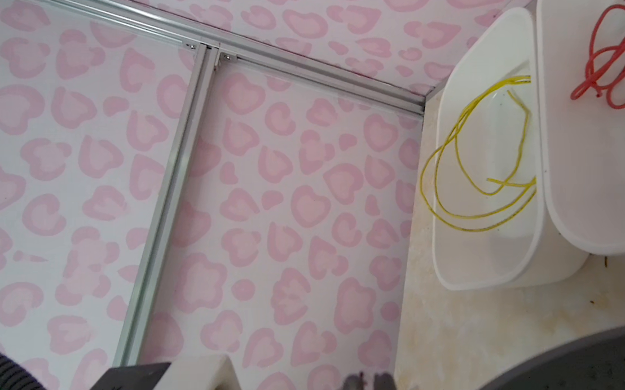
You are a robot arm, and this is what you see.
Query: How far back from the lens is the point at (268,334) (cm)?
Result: 65.9 cm
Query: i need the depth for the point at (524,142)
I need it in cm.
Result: 37.0 cm
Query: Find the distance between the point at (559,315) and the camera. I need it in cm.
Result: 29.2 cm
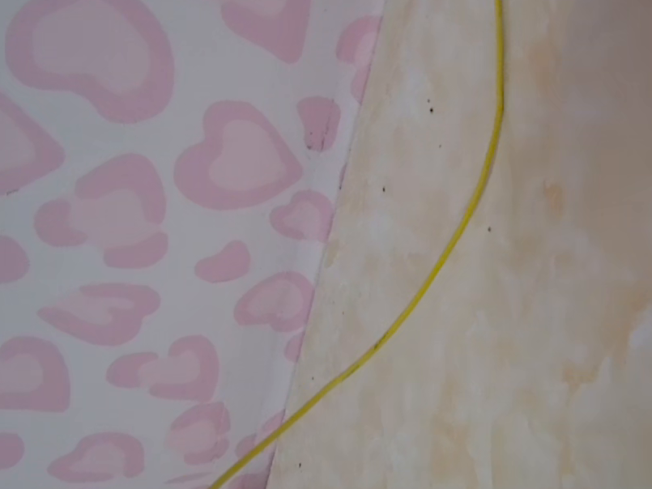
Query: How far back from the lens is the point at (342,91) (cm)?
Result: 37.6 cm
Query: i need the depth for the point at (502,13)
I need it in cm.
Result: 21.4 cm
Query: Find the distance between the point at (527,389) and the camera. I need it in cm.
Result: 19.9 cm
